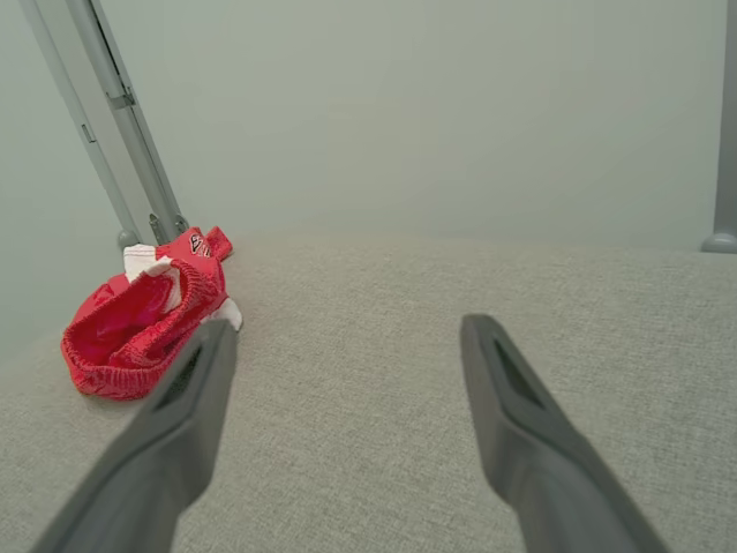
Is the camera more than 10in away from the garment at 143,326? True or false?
true
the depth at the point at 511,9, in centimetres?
67.4cm
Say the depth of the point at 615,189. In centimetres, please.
71.0cm
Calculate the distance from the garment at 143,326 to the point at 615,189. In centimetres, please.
57.4cm
